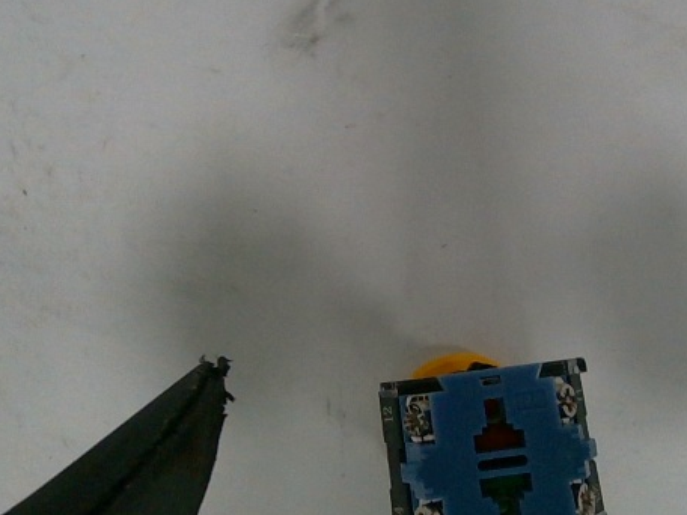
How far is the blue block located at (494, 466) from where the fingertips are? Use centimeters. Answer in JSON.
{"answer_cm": 1.7}
